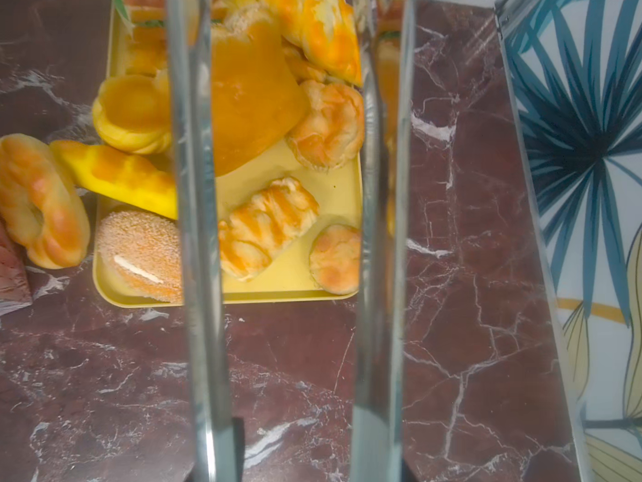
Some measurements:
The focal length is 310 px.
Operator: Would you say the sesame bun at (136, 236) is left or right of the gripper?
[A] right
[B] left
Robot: [B]
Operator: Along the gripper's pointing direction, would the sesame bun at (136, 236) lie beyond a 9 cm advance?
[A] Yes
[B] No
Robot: [A]
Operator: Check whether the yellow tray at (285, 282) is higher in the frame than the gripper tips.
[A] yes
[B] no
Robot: [A]
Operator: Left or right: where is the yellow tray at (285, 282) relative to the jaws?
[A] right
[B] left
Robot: [B]
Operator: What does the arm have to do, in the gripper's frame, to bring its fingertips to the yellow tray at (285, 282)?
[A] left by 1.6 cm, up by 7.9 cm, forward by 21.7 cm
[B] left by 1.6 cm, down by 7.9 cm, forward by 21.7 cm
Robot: [B]
